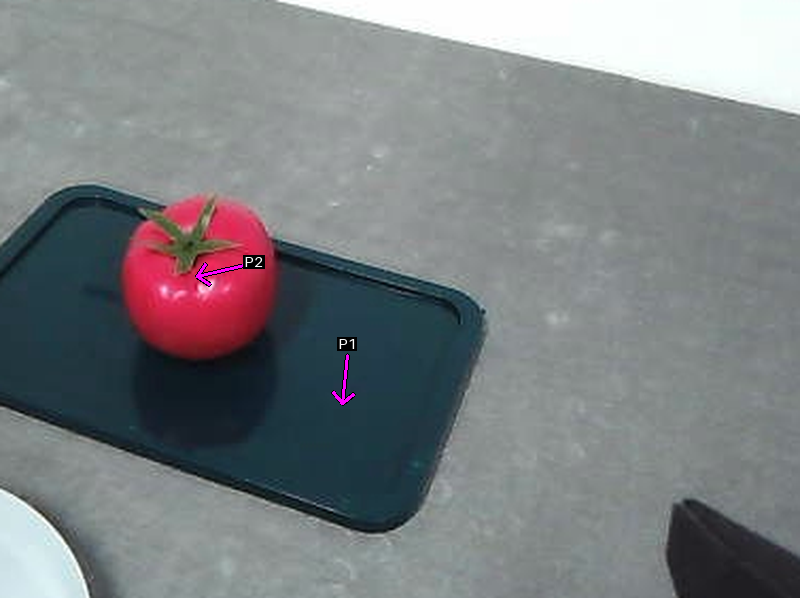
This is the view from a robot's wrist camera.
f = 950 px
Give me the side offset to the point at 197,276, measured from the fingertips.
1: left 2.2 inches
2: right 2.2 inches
1
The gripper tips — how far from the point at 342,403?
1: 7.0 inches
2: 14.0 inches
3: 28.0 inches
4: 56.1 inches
2
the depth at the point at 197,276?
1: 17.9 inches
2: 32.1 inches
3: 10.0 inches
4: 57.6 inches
1
